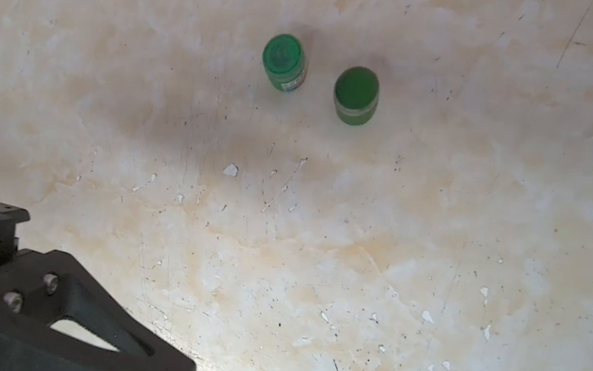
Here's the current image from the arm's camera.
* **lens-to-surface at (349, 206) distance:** 0.355 m
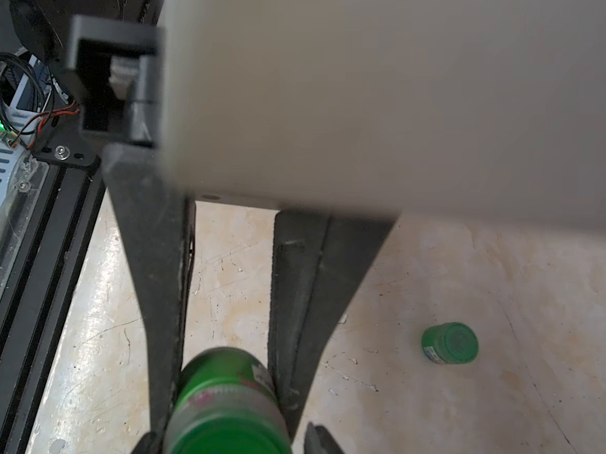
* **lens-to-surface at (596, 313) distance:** 0.425 m
